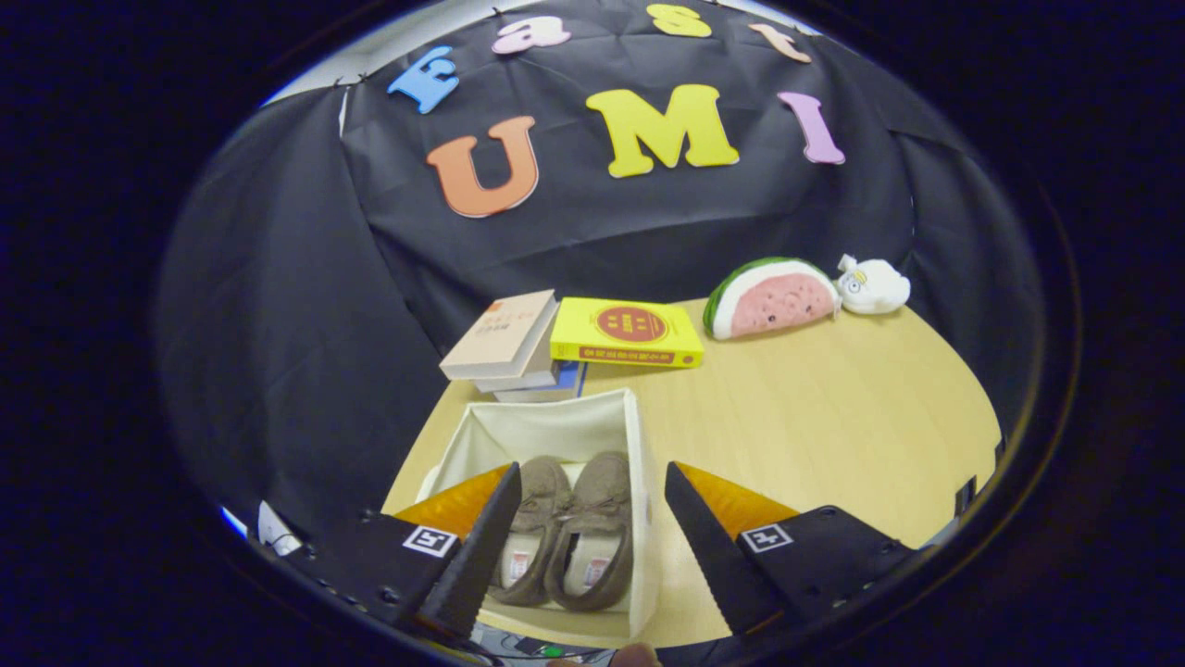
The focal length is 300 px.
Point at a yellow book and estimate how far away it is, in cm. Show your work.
Location: (628, 332)
Endpoints: (553, 327), (698, 337)
Span in the image = sqrt((698 - 553)**2 + (337 - 327)**2) = 145 px
Actual span ~ 25.7 cm
Distance = focal length * actual span / span in the image = 300 * 25.7 / 145 = 53.2 cm
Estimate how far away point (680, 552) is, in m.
0.23
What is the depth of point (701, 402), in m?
0.43
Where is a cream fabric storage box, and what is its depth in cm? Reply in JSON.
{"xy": [639, 435], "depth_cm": 23.3}
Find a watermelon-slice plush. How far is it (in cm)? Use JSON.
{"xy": [773, 298], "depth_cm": 48.6}
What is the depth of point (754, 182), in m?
0.61
